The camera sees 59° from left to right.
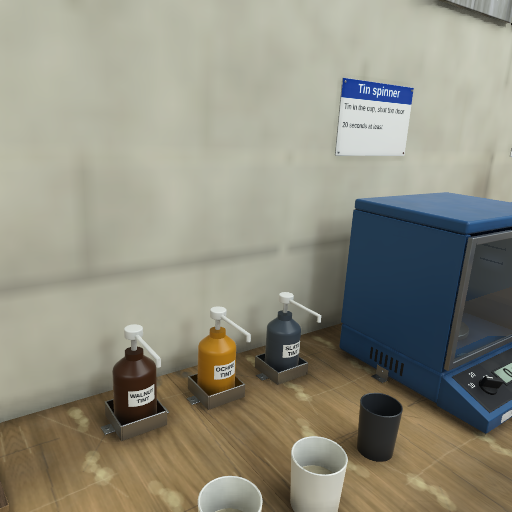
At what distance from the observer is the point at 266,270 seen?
1081 millimetres

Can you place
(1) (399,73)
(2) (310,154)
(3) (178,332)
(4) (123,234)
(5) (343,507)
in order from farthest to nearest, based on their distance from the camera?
(1) (399,73) → (2) (310,154) → (3) (178,332) → (4) (123,234) → (5) (343,507)

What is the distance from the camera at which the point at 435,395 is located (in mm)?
907

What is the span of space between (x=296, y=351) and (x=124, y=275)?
0.398 meters

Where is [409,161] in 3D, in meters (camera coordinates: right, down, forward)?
(0.439, -0.270, 1.288)

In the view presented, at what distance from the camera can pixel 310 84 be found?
101.5 cm

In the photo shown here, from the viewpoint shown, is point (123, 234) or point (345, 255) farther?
point (345, 255)

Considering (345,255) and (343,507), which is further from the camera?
(345,255)

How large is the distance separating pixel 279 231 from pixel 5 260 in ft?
1.892

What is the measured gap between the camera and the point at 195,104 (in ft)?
2.848

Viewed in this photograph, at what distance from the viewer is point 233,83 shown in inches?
35.57

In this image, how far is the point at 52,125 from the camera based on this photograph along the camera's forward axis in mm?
734

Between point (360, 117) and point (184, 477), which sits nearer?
point (184, 477)

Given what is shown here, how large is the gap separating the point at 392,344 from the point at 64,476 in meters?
0.673

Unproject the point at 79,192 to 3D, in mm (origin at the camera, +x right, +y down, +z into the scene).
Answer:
(-307, -111, 785)

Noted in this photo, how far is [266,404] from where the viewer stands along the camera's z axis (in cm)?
89.7

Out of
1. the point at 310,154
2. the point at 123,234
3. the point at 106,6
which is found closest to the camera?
the point at 106,6

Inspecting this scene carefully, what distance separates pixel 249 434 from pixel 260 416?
57mm

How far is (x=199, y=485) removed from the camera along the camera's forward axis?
27.11 inches

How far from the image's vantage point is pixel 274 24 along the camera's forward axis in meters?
0.923

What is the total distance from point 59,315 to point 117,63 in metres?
0.456

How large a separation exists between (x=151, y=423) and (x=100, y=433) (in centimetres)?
8.9

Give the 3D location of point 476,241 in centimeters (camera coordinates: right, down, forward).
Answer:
(39.8, -2.6, 81.3)
